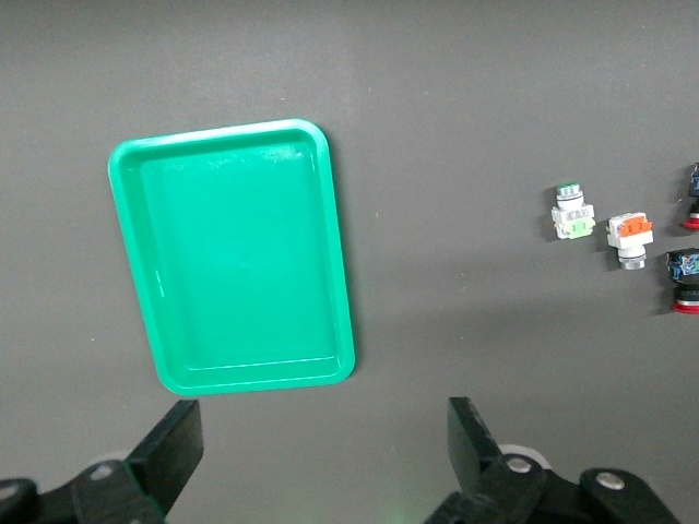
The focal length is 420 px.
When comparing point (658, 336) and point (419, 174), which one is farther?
point (658, 336)

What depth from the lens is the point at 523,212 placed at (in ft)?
1.698

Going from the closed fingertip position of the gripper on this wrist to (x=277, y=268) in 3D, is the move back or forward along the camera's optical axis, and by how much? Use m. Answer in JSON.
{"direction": "forward", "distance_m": 0.385}

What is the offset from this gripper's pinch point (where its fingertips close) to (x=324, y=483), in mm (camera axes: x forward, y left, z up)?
(459, 31, -258)

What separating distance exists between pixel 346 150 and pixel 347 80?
79 mm

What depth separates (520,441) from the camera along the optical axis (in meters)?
0.592

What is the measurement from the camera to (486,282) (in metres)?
0.540

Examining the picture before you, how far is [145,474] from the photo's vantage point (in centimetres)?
11.4

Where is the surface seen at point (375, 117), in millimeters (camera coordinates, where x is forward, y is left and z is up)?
(500, -26, 177)

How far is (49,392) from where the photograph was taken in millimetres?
610

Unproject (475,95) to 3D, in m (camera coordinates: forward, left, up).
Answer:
(0.489, -0.142, 0.199)

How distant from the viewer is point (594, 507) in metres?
0.091

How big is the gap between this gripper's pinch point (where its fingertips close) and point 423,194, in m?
0.397

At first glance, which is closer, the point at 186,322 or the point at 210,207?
the point at 210,207

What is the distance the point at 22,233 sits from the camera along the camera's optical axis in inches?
21.85

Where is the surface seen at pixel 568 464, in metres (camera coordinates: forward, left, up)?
(0.597, -0.307, -0.282)

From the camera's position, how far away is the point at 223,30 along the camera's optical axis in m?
0.485

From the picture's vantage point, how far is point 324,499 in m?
0.630

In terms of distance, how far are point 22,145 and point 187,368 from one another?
0.352 m

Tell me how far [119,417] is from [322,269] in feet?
1.243

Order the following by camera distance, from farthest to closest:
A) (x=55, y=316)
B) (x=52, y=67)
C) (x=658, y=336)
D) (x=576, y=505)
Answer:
(x=55, y=316), (x=658, y=336), (x=52, y=67), (x=576, y=505)

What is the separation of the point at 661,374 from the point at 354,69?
21.97 inches

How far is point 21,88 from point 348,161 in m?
0.408

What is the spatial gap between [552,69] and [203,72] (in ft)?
1.325

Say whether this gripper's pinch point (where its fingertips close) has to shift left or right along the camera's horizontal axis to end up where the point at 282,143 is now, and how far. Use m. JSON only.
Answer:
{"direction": "left", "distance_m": 0.075}

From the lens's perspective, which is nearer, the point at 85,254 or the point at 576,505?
the point at 576,505

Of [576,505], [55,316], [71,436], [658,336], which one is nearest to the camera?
[576,505]
